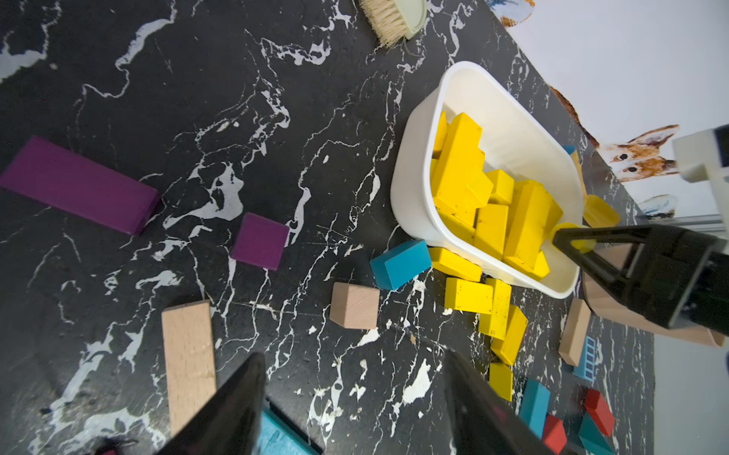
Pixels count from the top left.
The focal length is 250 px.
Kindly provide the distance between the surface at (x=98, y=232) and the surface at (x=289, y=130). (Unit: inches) 5
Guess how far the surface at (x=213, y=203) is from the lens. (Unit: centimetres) 18
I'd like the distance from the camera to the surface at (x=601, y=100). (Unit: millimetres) 459
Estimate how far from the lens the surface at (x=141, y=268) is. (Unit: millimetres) 158
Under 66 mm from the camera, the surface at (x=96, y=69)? no
